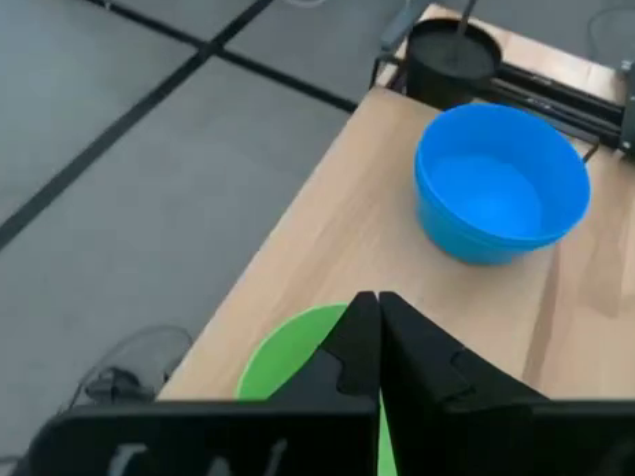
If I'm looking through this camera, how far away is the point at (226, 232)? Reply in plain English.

The camera depth at the point at (226, 232) is 1.467 m.

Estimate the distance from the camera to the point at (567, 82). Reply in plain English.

Measured from the camera, the point at (567, 82) is 0.665 m away.

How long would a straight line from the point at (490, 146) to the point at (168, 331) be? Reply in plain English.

The distance from the point at (490, 146) to the point at (168, 331) is 1.140 m.

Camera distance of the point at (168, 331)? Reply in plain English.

The point at (168, 331) lies at roughly 1.280 m from the camera.

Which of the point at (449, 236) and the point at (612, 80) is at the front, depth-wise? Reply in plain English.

Between the point at (449, 236) and the point at (612, 80), the one closer to the camera is the point at (449, 236).

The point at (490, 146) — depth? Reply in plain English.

The distance between the lens and the point at (490, 146) is 0.347 m.

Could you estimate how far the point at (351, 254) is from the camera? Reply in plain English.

The camera sees the point at (351, 254) at a depth of 0.323 m.

